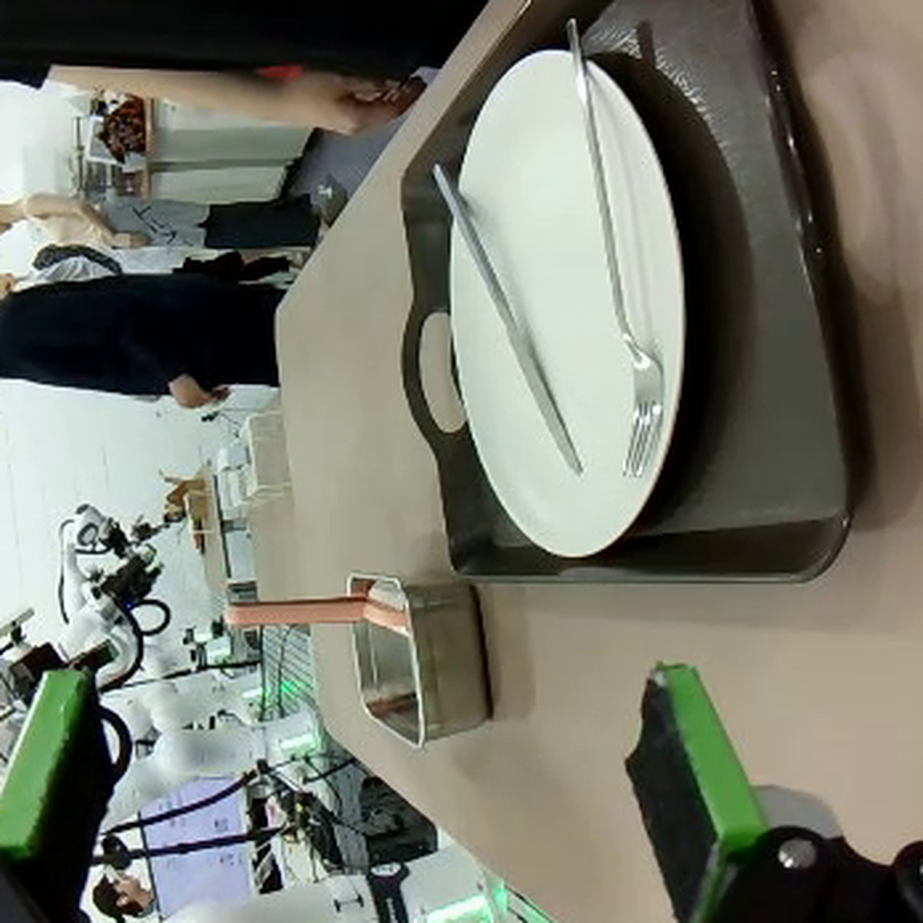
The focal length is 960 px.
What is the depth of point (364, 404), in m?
0.936
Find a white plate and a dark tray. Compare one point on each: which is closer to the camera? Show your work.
White plate: at (526, 181), depth: about 51.2 cm
Dark tray: at (749, 502), depth: about 37.6 cm
Depths: 37.6 < 51.2
Closer: dark tray
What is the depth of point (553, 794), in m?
0.585
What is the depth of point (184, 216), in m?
4.353
